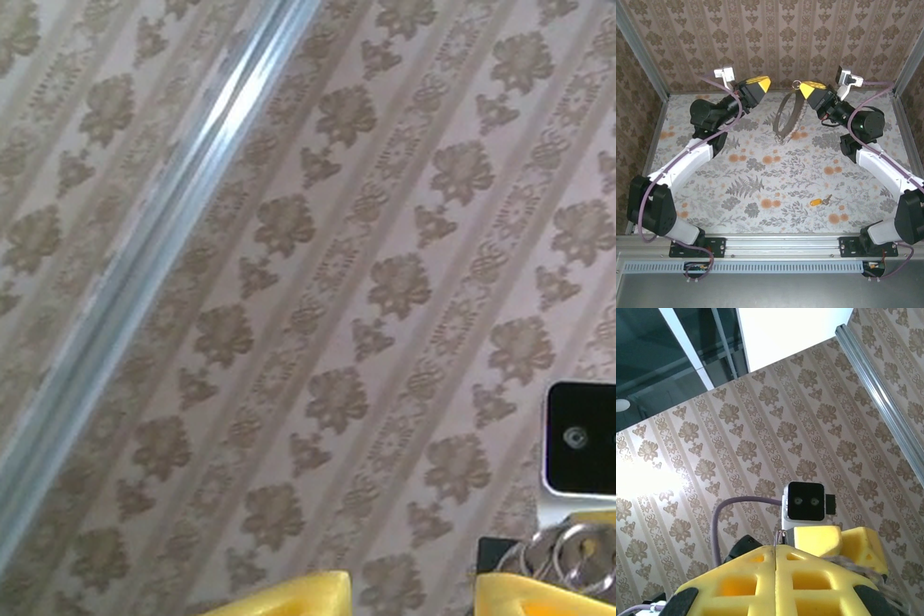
Pixel (332, 153) sits eighty centimetres from the camera.
Pixel (396, 40) sits eighty centimetres from the camera.
Pixel (289, 247) sits eighty centimetres from the camera.
Pixel (298, 49) sits eighty-three centimetres from the camera.
Pixel (251, 36) sits eighty-one centimetres from the camera.
